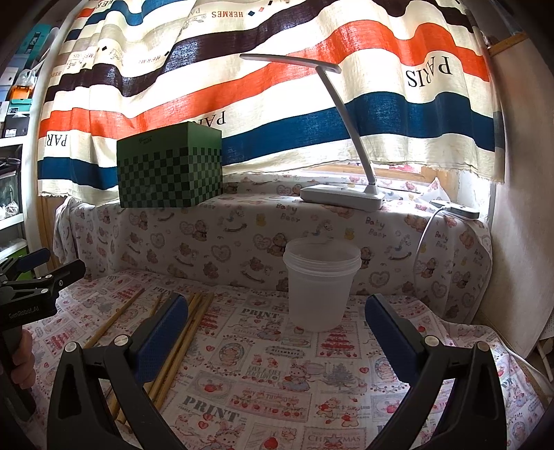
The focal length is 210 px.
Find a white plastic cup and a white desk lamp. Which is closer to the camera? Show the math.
White plastic cup: at (322, 268), depth ≈ 22.1 cm
White desk lamp: at (366, 199), depth ≈ 28.0 cm
Compare the depths: 22.1 < 28.0
Answer: white plastic cup
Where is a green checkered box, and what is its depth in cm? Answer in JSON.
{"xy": [170, 166], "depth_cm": 28.8}
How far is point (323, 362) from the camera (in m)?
0.201
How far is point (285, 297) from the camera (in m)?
0.335
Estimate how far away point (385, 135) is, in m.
0.246
